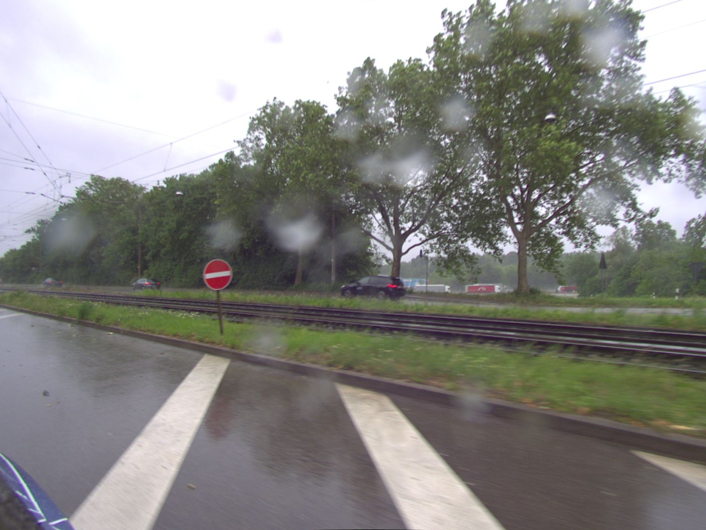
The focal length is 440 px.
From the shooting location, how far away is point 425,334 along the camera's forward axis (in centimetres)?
1020

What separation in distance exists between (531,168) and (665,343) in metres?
17.2

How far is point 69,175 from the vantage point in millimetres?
26054

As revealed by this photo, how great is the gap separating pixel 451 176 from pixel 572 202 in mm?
9172

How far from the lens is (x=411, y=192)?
37.2 m

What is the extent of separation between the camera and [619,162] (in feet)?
95.3

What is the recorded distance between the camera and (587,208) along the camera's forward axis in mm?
29033

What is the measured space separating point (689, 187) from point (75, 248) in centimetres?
8145

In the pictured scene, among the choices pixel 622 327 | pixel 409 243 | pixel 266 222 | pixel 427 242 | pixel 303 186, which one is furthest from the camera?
pixel 266 222

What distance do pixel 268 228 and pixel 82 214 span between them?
146ft

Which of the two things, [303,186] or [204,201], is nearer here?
[303,186]

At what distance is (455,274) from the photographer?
41946 mm

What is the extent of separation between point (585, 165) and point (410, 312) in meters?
19.6

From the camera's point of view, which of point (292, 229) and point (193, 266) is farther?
point (193, 266)

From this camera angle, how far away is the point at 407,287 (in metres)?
26.8

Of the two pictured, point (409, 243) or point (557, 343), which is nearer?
point (557, 343)

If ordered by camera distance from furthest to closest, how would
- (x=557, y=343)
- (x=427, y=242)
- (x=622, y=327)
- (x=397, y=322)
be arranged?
(x=427, y=242)
(x=397, y=322)
(x=622, y=327)
(x=557, y=343)

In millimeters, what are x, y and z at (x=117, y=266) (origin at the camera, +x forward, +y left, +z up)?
(69327, 36125, -298)

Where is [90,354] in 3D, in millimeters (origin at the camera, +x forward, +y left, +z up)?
(13272, 7676, -2547)

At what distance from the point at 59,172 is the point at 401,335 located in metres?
30.9

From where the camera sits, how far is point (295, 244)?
44.2 m

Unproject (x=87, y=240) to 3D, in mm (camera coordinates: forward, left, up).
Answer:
(78184, 45835, 4068)

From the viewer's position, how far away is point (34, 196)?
24698mm
